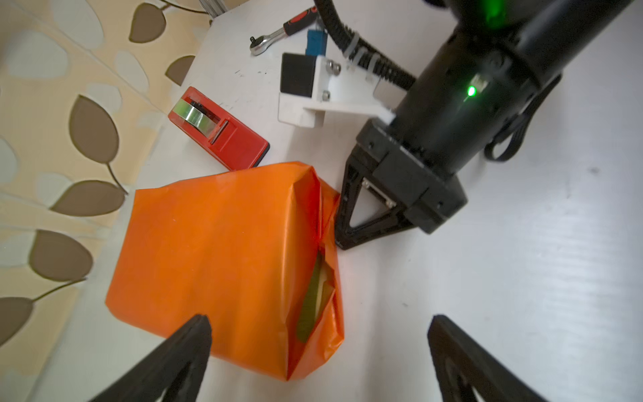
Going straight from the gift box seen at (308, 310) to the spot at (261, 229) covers 6.8 cm.
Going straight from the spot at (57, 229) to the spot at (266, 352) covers 50.6 cm.
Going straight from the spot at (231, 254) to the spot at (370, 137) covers 12.8 cm.
